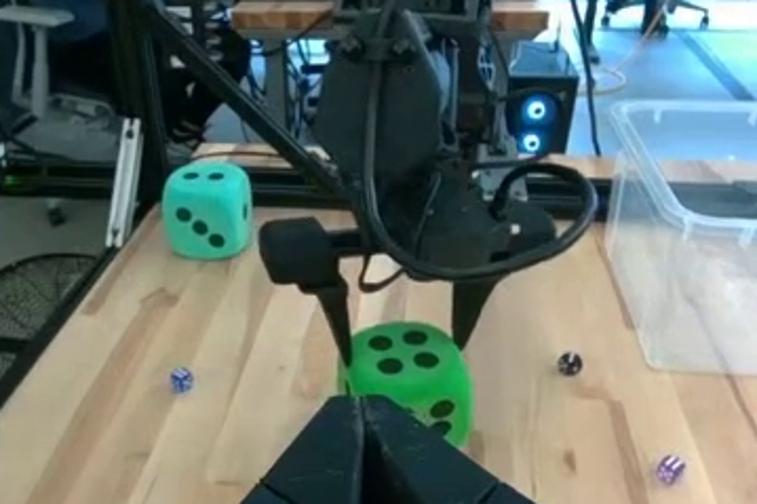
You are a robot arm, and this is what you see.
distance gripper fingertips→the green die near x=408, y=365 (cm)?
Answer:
34.1 cm.
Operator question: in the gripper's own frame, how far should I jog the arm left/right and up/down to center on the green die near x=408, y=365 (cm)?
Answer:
Right by 5.6 cm, down by 13.3 cm.
